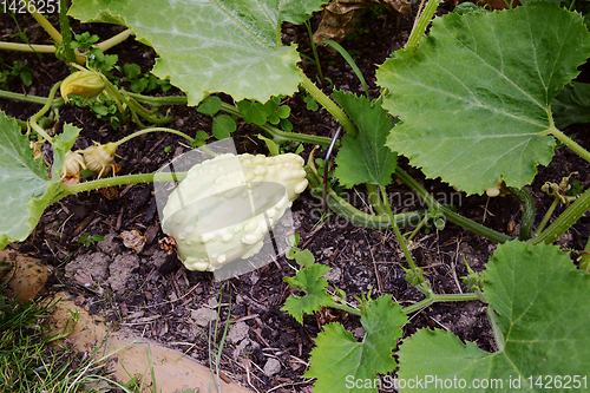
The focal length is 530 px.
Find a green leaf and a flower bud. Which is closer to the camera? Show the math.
Green leaf: pixel (355, 355), depth ≈ 49.6 cm
Flower bud: pixel (83, 84), depth ≈ 59.1 cm
Depths: 49.6 < 59.1
Answer: green leaf
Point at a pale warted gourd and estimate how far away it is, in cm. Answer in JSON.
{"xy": [230, 207], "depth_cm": 57.6}
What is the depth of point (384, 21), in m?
0.716
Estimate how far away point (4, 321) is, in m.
0.584
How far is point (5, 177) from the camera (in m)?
0.544
